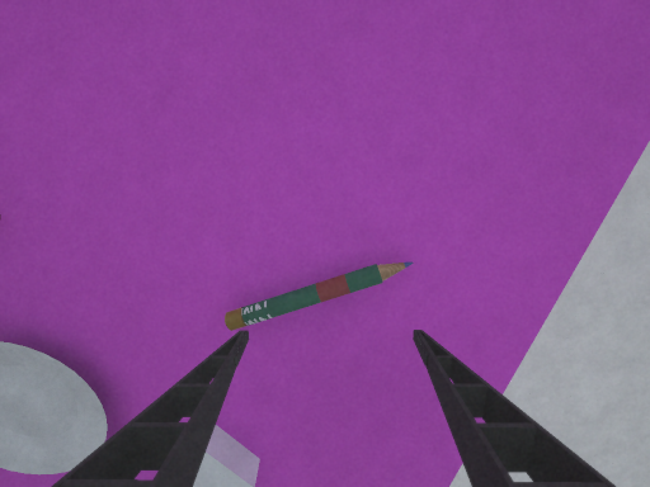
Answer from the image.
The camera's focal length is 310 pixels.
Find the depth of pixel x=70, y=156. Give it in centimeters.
20.0 centimeters
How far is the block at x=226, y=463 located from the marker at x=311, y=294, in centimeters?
17.2 centimeters
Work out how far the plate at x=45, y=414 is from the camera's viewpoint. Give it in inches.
10.5 inches
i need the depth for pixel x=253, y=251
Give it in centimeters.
22.3 centimeters
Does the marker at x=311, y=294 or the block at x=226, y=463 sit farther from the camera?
the block
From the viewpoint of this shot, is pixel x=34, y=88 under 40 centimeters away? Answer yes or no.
yes
